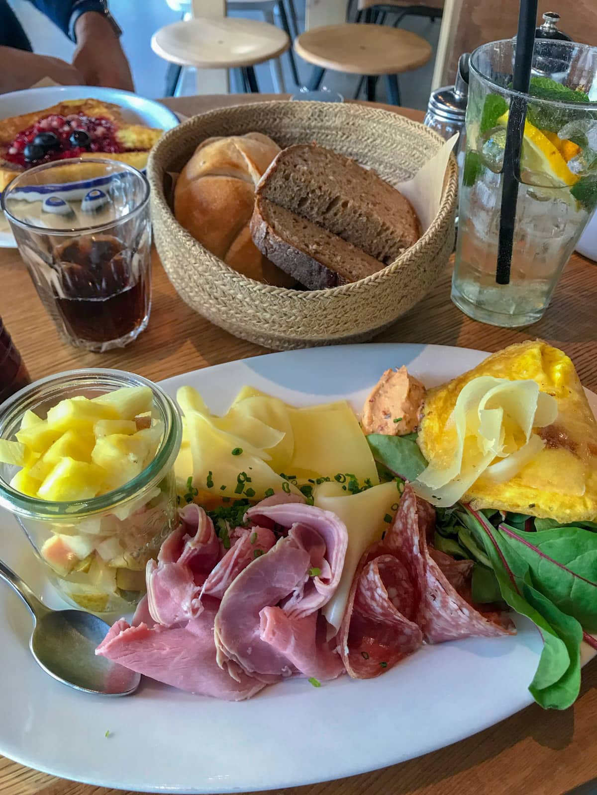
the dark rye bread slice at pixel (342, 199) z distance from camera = 55 centimeters.
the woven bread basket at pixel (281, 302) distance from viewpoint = 48 centimeters.
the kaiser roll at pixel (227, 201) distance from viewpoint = 55 centimeters.
